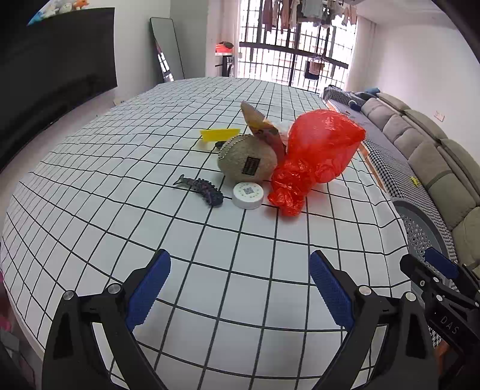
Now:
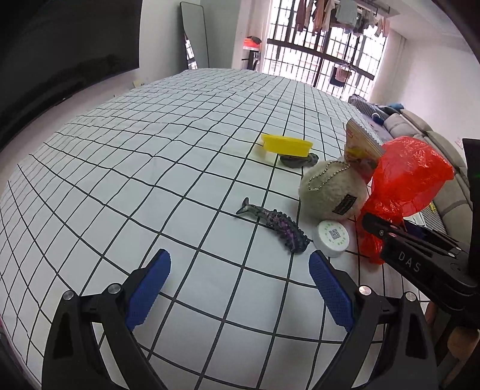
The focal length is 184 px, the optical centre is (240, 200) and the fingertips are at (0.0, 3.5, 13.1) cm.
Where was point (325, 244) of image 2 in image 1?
[237, 198]
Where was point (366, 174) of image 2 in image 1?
[271, 141]
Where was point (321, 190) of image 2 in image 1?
[226, 157]
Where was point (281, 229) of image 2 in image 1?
[202, 190]
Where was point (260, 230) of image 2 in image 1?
[190, 194]
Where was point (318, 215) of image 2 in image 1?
[233, 178]
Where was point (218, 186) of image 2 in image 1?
[166, 171]
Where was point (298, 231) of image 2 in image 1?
[215, 190]
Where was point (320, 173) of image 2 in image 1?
[225, 145]
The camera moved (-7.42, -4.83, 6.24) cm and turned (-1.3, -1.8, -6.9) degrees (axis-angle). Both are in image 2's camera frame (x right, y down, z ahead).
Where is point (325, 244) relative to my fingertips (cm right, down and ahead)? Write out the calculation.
Same point in image 1: (237, 198)
Lens distortion: too large to triangulate
Estimated depth ≈ 15.4 cm
Right of the camera ≈ 7.8 cm
Down from the camera ≈ 4.1 cm
From the fingertips = (right, down, depth) − fingertips = (7.8, 4.1, 15.4) − (0.0, 3.5, 13.1) = (7.8, 0.6, 2.3) cm
Between the fingers? no
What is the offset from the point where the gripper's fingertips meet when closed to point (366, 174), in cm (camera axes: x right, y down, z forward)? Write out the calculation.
Same point in image 1: (271, 141)
Lens distortion: too large to triangulate
Estimated depth ≈ 15.4 cm
Right of the camera ≈ 12.7 cm
Down from the camera ≈ -2.7 cm
From the fingertips = (right, down, depth) − fingertips = (12.7, -2.7, 15.4) − (0.0, 3.5, 13.1) = (12.7, -6.2, 2.3) cm
Between the fingers? no
